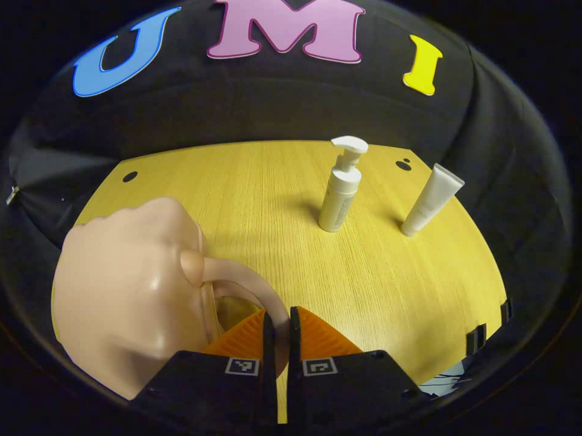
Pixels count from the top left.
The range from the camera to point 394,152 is 24.2 inches.
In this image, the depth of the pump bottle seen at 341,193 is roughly 11.3 inches.
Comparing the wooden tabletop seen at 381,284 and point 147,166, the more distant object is point 147,166.
